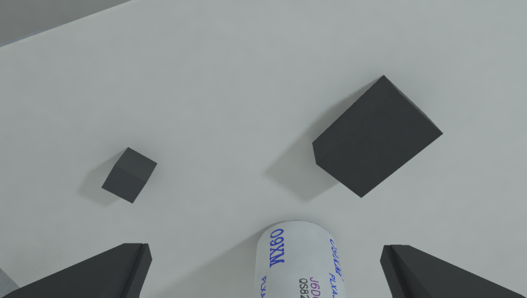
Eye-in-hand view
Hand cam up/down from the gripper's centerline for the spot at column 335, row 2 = Up.
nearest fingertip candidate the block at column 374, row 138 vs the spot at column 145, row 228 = The block at column 374, row 138.
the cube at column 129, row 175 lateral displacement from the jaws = 102 mm left.
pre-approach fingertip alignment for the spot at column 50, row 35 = 145 mm left; 27 mm up.
